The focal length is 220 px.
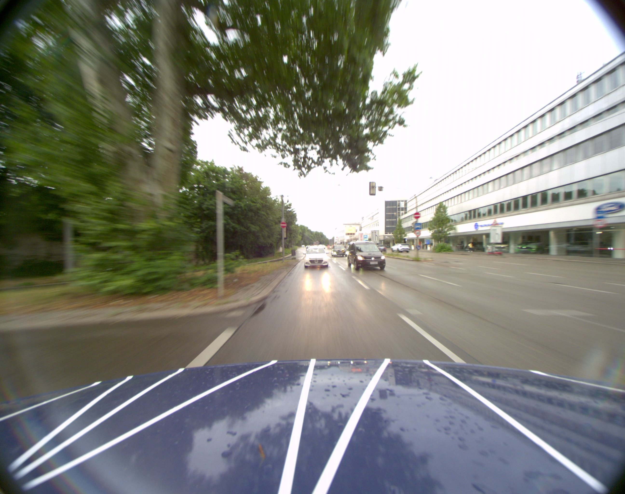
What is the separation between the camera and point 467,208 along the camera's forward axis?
38204mm

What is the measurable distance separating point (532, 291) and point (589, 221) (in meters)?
21.5

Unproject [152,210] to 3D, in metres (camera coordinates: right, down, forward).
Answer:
(-5.24, -1.27, 7.13)

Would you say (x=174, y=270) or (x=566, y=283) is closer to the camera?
(x=174, y=270)

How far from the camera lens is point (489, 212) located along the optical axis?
38236 mm

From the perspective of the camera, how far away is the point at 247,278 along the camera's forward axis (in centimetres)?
1087

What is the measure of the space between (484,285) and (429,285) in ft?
6.51

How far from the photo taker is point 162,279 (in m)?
6.57

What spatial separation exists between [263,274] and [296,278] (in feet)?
6.80

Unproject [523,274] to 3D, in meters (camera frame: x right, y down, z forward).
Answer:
(10.08, 1.21, 10.55)

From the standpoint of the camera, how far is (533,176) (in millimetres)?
29568

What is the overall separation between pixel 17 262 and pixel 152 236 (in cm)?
1508

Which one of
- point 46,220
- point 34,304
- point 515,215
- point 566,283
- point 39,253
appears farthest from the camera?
point 515,215

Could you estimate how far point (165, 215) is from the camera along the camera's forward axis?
261 inches

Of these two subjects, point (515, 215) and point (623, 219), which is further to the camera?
point (515, 215)

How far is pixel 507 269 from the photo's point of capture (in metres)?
12.6

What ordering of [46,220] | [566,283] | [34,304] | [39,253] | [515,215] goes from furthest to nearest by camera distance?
[515,215], [46,220], [39,253], [566,283], [34,304]

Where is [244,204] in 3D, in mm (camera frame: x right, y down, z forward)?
(-7507, -4845, 23736)

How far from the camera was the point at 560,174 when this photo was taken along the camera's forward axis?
21.8 metres

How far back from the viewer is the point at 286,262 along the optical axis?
2040cm

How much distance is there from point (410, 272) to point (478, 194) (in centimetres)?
3302

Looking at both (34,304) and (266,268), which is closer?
(34,304)

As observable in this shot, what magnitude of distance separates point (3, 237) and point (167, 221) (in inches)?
561
